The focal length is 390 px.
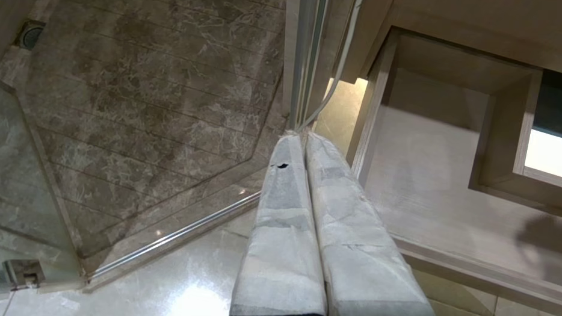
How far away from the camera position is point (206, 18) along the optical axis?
1.073 meters

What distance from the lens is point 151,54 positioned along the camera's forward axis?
1.040 meters

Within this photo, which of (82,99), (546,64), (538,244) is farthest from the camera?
(82,99)

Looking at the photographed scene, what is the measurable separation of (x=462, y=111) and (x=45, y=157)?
0.969 m

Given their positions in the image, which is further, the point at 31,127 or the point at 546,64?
the point at 31,127

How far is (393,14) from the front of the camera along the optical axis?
24.39 inches

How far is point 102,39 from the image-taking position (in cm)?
105.0

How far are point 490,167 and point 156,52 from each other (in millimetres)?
839

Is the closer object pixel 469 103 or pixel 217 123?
pixel 469 103

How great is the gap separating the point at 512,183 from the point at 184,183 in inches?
27.18

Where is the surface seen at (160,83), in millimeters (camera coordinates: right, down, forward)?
(-318, -194, 1018)

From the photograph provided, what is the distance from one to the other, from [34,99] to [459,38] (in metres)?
0.994

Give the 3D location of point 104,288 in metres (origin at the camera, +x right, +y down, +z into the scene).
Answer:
(-0.414, 0.305, 0.898)

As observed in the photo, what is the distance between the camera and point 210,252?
3.053 feet

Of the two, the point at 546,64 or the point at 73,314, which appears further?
the point at 73,314

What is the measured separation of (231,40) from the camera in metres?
1.059

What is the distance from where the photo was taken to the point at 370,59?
2.495ft

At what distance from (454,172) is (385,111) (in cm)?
17.5

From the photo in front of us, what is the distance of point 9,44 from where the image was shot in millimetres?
1041

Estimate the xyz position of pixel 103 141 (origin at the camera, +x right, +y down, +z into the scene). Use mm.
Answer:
(-449, -43, 973)

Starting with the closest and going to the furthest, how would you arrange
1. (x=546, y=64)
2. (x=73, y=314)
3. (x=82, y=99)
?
(x=546, y=64), (x=73, y=314), (x=82, y=99)

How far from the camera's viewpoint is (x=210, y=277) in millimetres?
917

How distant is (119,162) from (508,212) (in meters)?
0.861
